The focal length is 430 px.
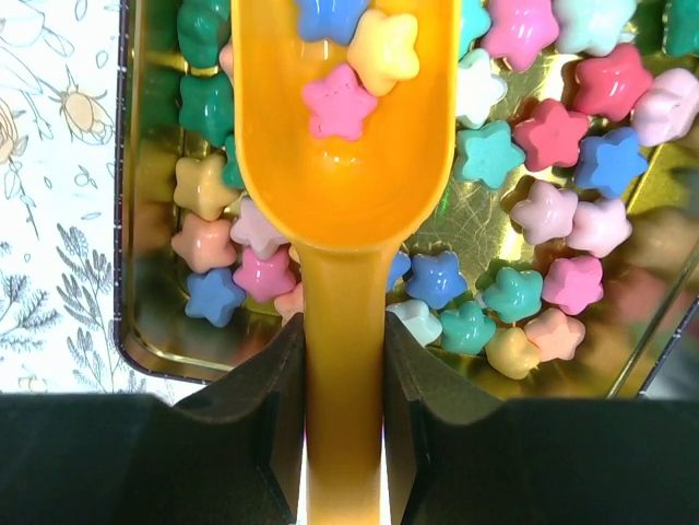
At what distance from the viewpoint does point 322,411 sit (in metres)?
0.115

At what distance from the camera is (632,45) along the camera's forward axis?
0.139 metres

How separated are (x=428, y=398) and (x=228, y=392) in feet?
0.122

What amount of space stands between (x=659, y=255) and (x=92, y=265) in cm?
22.2

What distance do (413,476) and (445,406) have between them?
14mm

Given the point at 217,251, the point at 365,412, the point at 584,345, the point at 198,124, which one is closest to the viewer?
the point at 365,412

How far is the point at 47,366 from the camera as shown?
0.200 metres

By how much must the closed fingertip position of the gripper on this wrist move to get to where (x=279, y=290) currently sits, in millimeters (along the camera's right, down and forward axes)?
(-26, -10, 14)

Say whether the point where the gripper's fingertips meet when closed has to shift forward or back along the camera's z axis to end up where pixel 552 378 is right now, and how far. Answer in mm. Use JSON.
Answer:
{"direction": "forward", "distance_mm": 35}

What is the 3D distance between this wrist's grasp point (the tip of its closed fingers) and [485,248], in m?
0.066

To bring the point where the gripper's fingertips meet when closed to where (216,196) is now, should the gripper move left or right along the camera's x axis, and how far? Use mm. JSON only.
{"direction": "left", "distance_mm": 45}

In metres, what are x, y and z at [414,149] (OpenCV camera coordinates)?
(0.019, -0.035, 0.126)

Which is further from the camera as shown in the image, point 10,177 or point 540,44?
point 10,177

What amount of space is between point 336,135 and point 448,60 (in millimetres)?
41

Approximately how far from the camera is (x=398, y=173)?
0.420 feet

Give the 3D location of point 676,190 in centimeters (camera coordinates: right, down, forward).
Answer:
(11.6, -2.7, 15.0)

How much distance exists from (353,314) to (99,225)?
0.121 metres

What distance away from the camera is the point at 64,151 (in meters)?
0.160

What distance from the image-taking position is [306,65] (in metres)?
0.133

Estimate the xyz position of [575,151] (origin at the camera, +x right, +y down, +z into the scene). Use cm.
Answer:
(7.6, -3.9, 14.4)

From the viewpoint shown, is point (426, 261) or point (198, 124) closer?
point (198, 124)

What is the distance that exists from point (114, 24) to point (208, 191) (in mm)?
64

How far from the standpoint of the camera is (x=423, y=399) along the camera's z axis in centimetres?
7.7

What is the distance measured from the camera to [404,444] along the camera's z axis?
8.5cm

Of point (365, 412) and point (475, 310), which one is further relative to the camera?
point (475, 310)

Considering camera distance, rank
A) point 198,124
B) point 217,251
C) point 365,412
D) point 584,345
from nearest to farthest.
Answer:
point 365,412, point 198,124, point 217,251, point 584,345

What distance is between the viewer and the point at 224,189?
0.489ft
